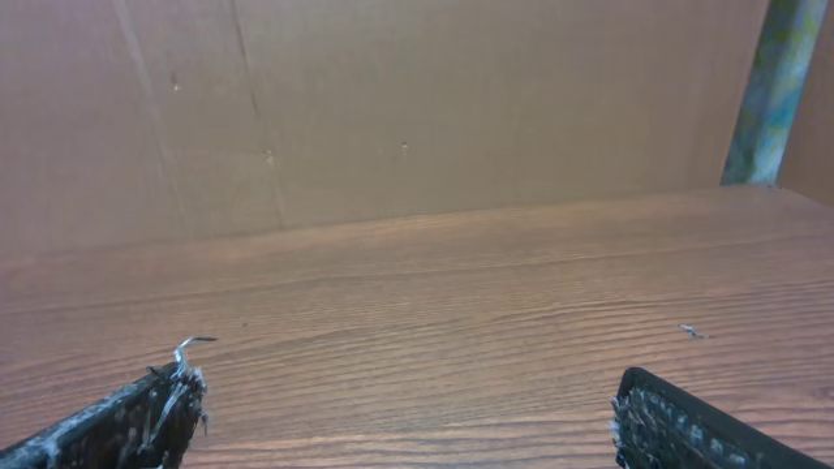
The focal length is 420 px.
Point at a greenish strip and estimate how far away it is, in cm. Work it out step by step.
Pixel: (781, 78)
Edges: (747, 84), (800, 100)
Size in the image = √((800 − 747)² + (100 − 84)²) = 55 px
Actual size ≈ 7.4 cm
Depth = focal length × actual size / size in the image = 420 × 7.4 / 55 = 56.5 cm
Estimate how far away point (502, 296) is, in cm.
43.1
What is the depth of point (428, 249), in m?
0.537
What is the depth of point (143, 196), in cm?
61.4
